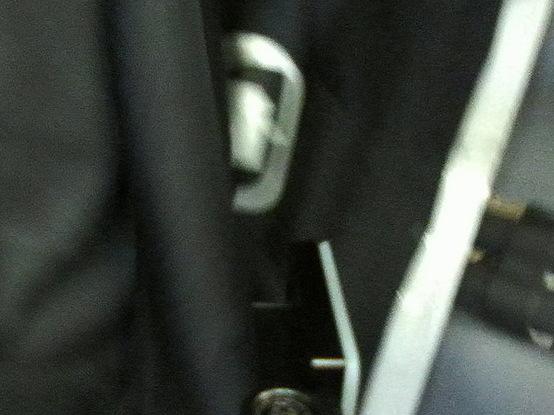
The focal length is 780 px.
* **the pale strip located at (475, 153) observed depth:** 30 centimeters.
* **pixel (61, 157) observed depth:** 19 centimeters.
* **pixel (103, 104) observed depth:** 19 centimeters.
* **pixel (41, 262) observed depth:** 19 centimeters.
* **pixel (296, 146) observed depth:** 23 centimeters.
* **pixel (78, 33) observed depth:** 19 centimeters.
